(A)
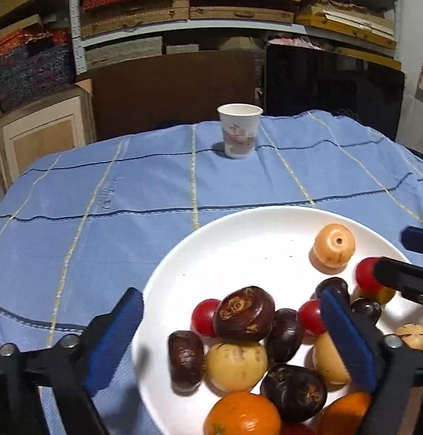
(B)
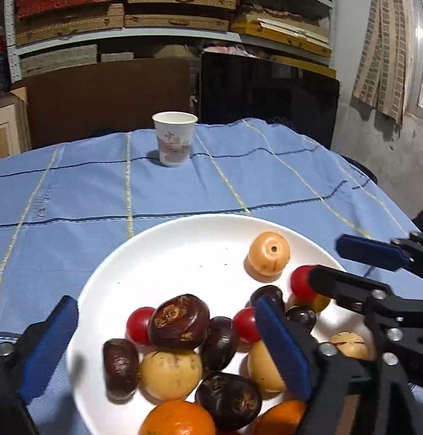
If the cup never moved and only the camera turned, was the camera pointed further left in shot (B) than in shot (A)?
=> no
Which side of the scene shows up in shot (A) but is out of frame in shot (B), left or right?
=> left
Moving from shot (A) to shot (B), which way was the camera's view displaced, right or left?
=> right
